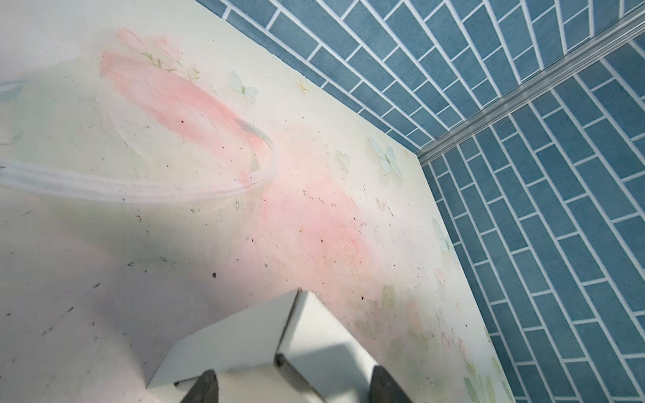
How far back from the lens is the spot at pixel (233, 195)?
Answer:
~26.0 cm
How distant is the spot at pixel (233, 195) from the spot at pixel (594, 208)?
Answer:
~73.1 cm
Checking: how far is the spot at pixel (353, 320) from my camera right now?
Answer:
~30.8 cm
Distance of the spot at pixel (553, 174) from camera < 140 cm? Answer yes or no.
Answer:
Yes
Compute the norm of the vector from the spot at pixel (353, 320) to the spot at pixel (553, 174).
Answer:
~63.0 cm
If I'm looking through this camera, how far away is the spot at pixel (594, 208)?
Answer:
~61.4 cm
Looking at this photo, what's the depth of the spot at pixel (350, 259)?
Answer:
~35.7 cm
